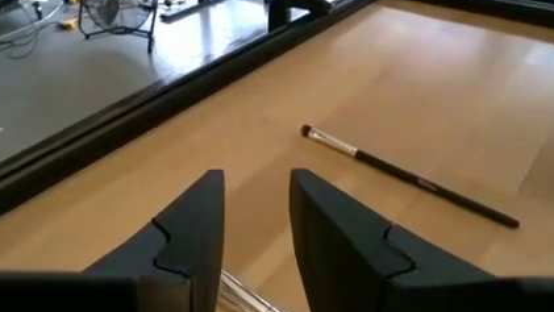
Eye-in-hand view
Q1. Distance the end effector must still advance to draw level with the brush at column 253, row 307?
A1. 7.2 centimetres

Q2. Check the wrist cam and decide if the hand goes up or down to aim at the brush at column 253, row 307.
A2. down

